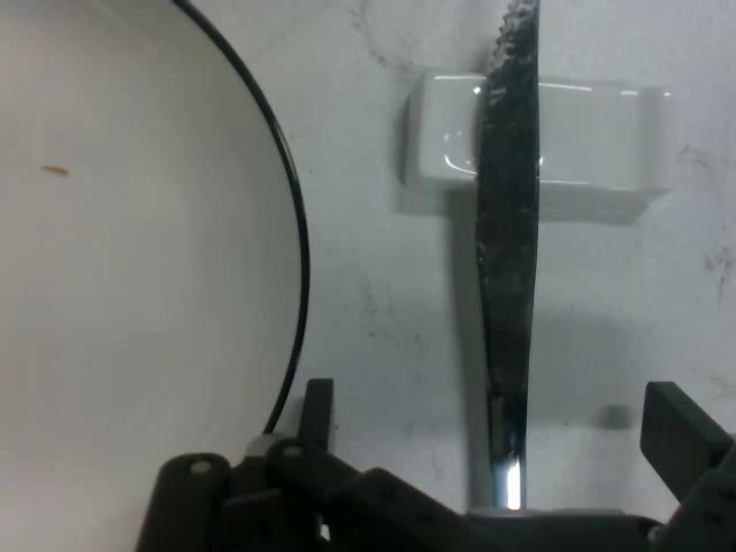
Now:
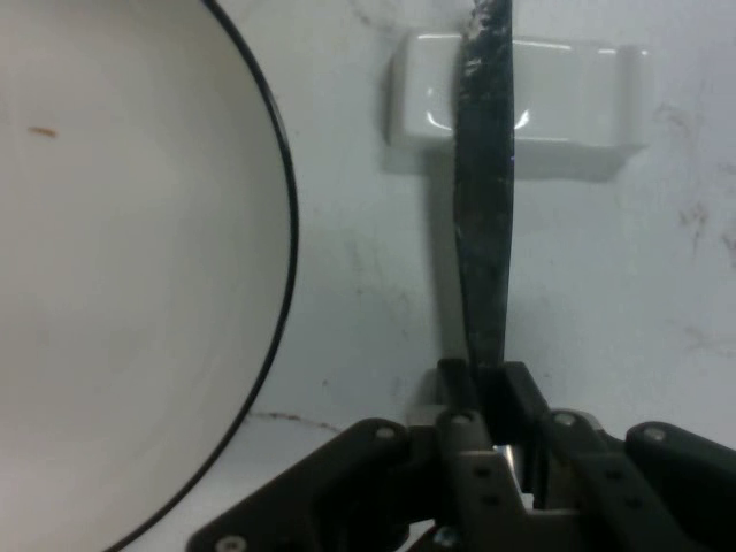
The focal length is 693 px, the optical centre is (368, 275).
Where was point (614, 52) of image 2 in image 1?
[637, 93]
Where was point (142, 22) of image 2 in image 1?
[157, 60]
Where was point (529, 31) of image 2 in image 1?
[549, 72]
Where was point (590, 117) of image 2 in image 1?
[612, 160]
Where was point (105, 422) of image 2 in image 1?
[110, 467]
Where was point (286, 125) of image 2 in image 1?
[301, 164]
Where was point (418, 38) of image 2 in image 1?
[435, 79]
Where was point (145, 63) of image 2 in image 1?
[160, 102]
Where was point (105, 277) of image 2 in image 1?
[114, 318]
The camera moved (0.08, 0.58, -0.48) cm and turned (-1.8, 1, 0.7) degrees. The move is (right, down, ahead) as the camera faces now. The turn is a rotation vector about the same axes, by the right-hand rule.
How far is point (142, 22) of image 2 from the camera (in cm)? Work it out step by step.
Match in image 1: (157, 60)
Lens distortion: small
Without the rotation = (157, 60) rotated by (1.8, -1, -0.7) degrees = (139, 37)
Parallax in y = 37 - 22 = 15 px
Pixels from centre = 37 - 275 = -238 px
Depth = (focal length · move down - pixels from centre · move ahead) / parallax = (693 · 0.58 - (-238) · (-0.48)) / 15 = (401.94 - 114.24) / 15 = 287.7 / 15 = 19.2 cm
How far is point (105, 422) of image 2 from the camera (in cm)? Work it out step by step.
Match in image 1: (110, 467)
Lens distortion: small
Without the rotation = (110, 467) rotated by (1.8, -1, -0.7) degrees = (101, 448)
Parallax in y = 448 - 422 = 26 px
Pixels from centre = 448 - 275 = 173 px
Depth = (focal length · move down - pixels from centre · move ahead) / parallax = (693 · 0.58 - 173 · (-0.48)) / 26 = (401.94 - (-83.04)) / 26 = 484.98 / 26 = 18.7 cm
